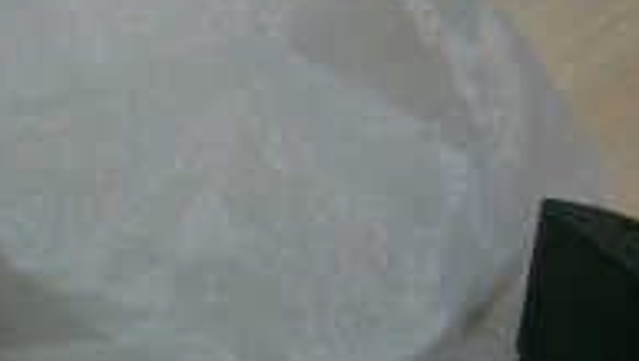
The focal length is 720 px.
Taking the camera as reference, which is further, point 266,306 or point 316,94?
point 316,94

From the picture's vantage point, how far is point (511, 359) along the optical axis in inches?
4.01

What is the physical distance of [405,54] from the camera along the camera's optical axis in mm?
127

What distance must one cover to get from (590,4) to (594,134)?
0.101 feet

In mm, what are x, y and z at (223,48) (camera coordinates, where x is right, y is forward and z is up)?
(-17, 129, 24)

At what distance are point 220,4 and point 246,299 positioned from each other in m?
0.064

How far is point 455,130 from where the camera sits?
12.7cm

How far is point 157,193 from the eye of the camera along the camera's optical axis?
112 mm

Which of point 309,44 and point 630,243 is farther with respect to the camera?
point 309,44

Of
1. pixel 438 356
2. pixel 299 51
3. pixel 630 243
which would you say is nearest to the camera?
pixel 630 243

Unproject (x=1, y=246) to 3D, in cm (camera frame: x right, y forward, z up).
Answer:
(-4.6, 9.7, -1.0)

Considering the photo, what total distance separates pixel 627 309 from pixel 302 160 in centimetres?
5.4

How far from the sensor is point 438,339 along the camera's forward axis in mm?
108

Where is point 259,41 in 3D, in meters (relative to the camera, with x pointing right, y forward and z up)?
(-0.011, 0.131, 0.025)

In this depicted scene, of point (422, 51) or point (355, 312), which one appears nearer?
point (355, 312)

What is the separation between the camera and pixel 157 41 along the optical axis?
12.8cm

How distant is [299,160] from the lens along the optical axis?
11.9 cm

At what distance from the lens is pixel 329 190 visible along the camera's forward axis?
0.117m

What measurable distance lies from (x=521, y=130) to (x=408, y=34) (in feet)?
0.085

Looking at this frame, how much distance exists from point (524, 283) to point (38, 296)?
0.218 ft

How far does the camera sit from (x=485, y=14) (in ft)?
0.470

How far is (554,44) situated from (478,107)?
24 millimetres

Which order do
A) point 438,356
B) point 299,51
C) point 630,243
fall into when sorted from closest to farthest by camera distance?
point 630,243, point 438,356, point 299,51
